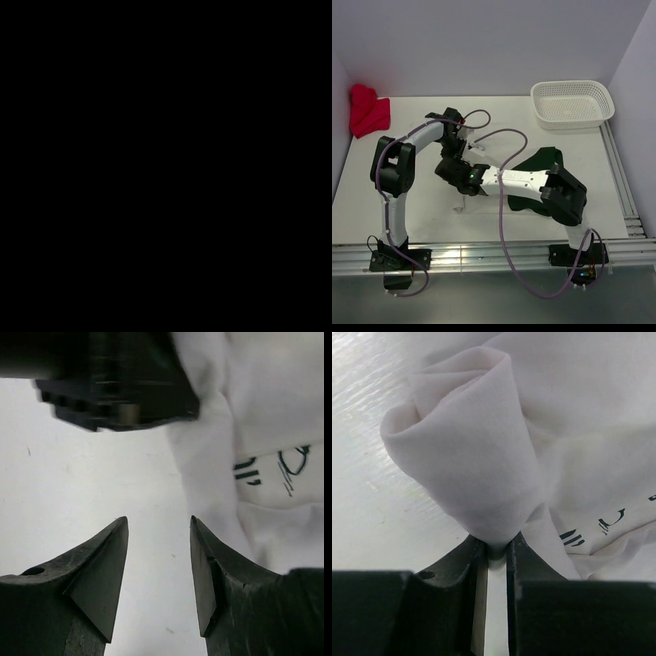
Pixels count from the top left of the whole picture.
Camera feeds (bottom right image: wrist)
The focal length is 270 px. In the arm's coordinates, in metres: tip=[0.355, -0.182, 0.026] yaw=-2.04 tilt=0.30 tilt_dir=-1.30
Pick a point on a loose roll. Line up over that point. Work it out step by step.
Loose roll: at (464, 447)
Where the gripper would land: (495, 510)
Offset right in the image ≈ -0.014 m
Offset up in the image ≈ 0.056 m
Image right, in the arm's axes = (cos(yaw), sin(yaw)) = (cos(-2.04), sin(-2.04)) = (-0.452, -0.892)
Image up, in the arm's axes = (-sin(yaw), cos(yaw)) = (0.892, -0.452)
Move = offset right × image right + offset up × image up = -0.014 × (-0.452, -0.892) + 0.056 × (0.892, -0.452) = (0.056, -0.013) m
Target = tip + move = (0.355, -0.182) + (0.056, -0.013) = (0.411, -0.195) m
Length of the move = √(0.056² + (-0.013)²) = 0.057 m
Lined up already (within 0.02 m)? 0.057 ≥ 0.02, so no
